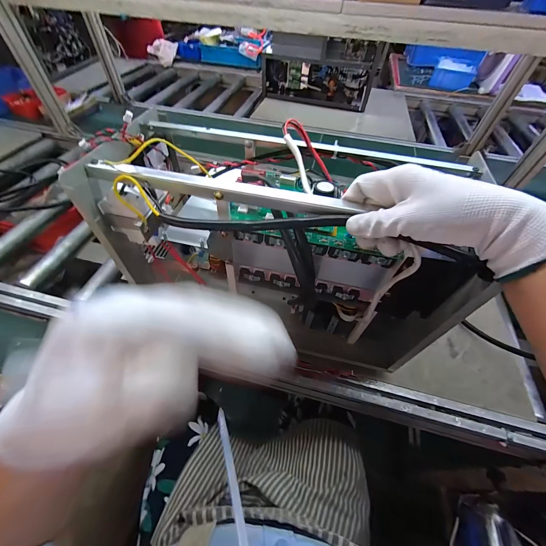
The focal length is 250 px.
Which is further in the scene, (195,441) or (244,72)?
(244,72)

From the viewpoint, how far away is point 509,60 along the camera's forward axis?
4.252ft

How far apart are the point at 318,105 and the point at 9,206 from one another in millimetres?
1377

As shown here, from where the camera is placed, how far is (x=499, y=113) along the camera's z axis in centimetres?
88.0

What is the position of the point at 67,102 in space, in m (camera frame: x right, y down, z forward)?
(-0.866, -0.717, 1.069)

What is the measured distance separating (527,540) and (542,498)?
0.118 meters

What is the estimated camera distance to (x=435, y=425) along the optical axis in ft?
1.358

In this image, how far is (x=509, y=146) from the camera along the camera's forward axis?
3.693ft

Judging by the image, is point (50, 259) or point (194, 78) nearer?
point (50, 259)

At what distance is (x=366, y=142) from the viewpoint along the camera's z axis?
3.440 feet

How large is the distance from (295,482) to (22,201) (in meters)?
1.066

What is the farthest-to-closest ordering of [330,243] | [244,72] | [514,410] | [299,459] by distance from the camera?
[244,72], [299,459], [514,410], [330,243]

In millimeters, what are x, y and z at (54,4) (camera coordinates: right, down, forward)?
(-732, -899, 851)

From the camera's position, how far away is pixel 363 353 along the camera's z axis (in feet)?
1.541

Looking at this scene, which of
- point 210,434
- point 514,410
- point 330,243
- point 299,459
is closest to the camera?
point 330,243

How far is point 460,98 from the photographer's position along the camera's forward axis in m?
1.444

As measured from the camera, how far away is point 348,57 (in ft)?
3.809

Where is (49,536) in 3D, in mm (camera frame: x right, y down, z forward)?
(-189, 223, 215)

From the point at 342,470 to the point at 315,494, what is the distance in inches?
2.59

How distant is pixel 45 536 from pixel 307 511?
39.9 cm

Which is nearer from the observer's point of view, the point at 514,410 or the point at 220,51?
the point at 514,410

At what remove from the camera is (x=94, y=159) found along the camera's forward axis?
290 millimetres

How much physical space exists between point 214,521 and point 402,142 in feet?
3.948
